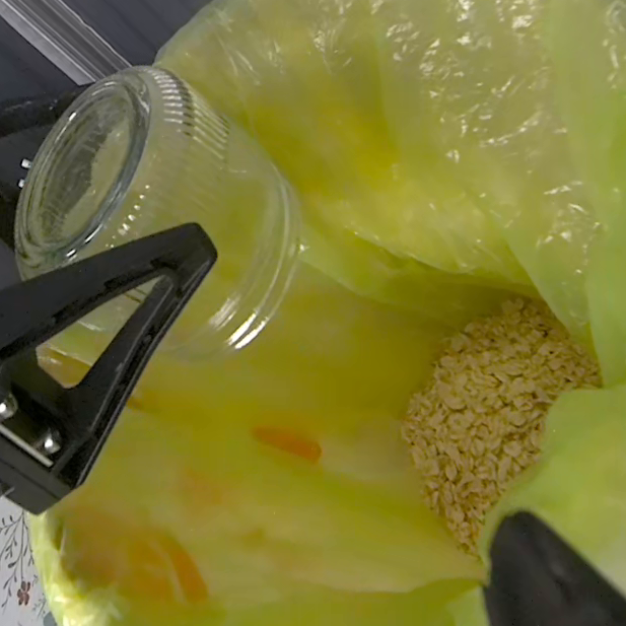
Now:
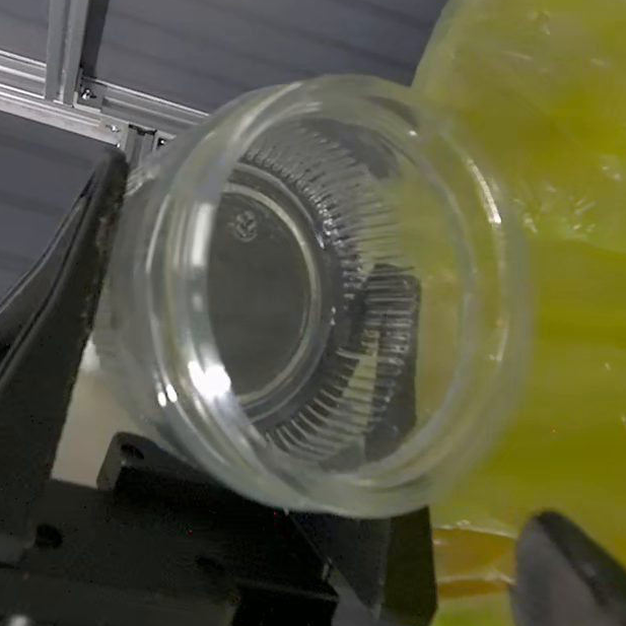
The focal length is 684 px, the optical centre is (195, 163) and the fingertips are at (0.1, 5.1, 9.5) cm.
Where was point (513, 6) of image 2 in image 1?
[258, 27]
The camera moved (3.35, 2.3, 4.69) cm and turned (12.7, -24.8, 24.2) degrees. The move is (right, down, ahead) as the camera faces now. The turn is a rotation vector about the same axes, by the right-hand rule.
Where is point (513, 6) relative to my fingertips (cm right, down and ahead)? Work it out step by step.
Match in image 1: (258, 27)
Lens distortion: small
Corrected for the turn = (258, 27) rotated by (-12.7, 24.8, -24.2) degrees = (537, 89)
Disparity in y = 89 - 6 = 83 px
Pixels from centre = 89 - 163 = -74 px
Depth = (focal length * move down - pixels from centre * move ahead) / disparity = (684 * 2.3 - (-74) * 4.69) / 83 = (1573.2 - (-347.06)) / 83 = 1920.26 / 83 = 23.1 cm
Right of the camera: about 10.8 cm
Down from the camera: about -4.9 cm
From the fingertips = (right, down, depth) - fingertips = (10.8, -4.9, 23.1) - (0.1, 5.1, 9.5) = (10.7, -10.0, 13.6) cm
Between the fingers? no
